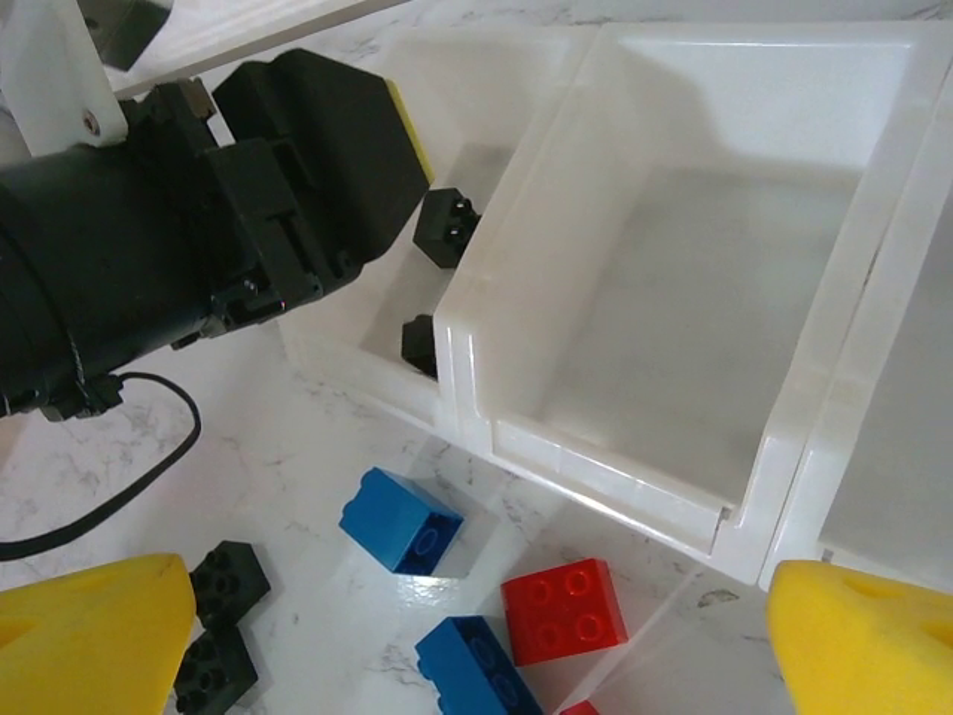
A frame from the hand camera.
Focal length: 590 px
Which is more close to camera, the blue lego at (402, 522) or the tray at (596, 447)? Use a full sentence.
The nearer to the camera, of the blue lego at (402, 522) and the tray at (596, 447), is the tray.
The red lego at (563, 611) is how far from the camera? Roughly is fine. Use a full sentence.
From the viewpoint of this photo, the red lego at (563, 611) is 220 millimetres away.
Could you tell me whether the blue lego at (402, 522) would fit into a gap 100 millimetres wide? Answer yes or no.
Yes.
